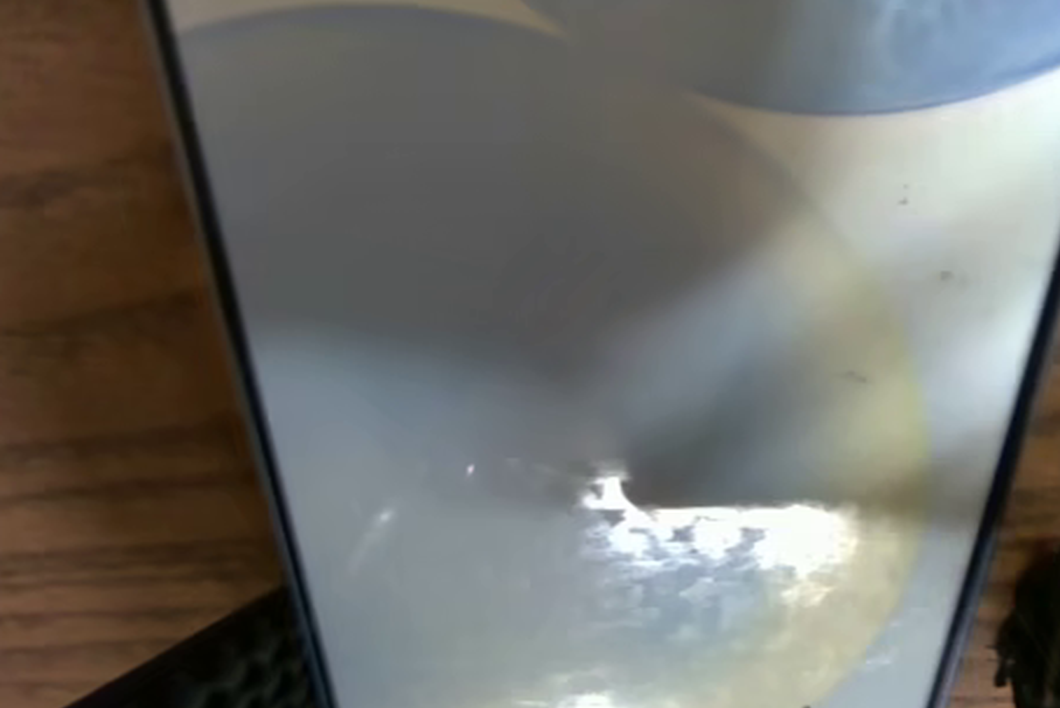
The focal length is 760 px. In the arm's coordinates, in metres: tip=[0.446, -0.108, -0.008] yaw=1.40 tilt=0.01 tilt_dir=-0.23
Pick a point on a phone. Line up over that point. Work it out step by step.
Phone: at (645, 190)
Going straight down, the gripper lands at: (636, 625)
Offset right in the image ~ 0.001 m
Offset up in the image ~ 0.056 m
Image right, in the arm's axes = (cos(yaw), sin(yaw)) = (cos(1.40), sin(1.40)) = (0.170, 0.985)
Image up, in the arm's axes = (-sin(yaw), cos(yaw)) = (-0.985, 0.170)
Move = offset right * image right + offset up * image up = 0.001 * (0.170, 0.985) + 0.056 * (-0.985, 0.170) = (-0.055, 0.011) m
Target = tip + move = (0.446, -0.108) + (-0.055, 0.011) = (0.391, -0.097) m
Distance to move = sqrt((-0.055)**2 + 0.011**2) = 0.056 m
Already lined up (within 0.02 m)? 0.056 >= 0.02, so no
